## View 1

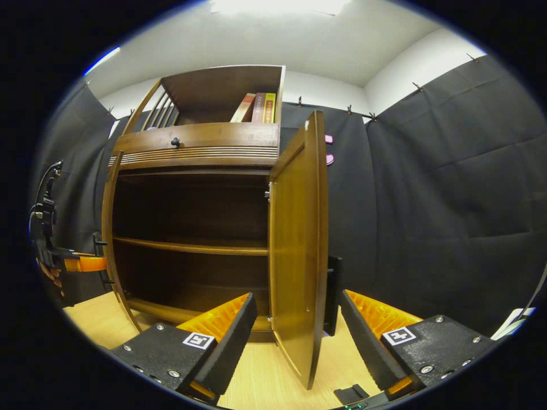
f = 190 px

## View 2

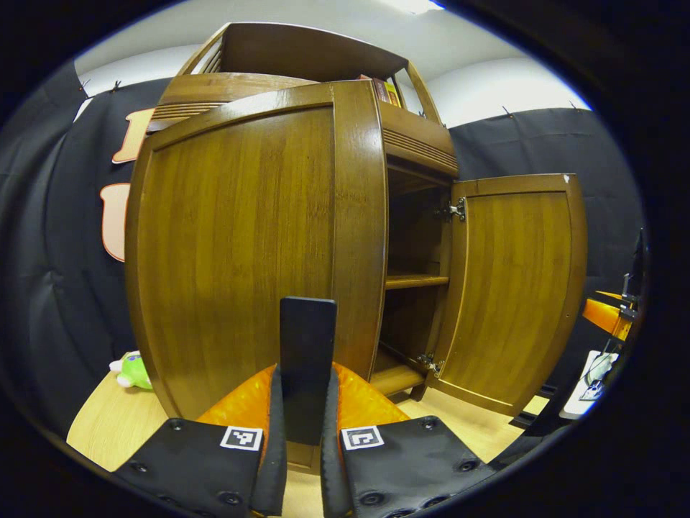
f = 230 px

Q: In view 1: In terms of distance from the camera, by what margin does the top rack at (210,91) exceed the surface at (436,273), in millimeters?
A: 234 millimetres
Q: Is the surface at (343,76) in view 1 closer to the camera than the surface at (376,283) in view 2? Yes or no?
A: No
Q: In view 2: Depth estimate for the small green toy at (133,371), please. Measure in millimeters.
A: 316 millimetres
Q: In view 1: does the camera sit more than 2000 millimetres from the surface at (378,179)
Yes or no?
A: No
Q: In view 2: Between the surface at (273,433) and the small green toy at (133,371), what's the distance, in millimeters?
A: 595 millimetres
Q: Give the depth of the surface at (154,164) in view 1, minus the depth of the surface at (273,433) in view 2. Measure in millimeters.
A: 372 millimetres
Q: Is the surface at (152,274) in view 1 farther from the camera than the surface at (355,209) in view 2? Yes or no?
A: Yes
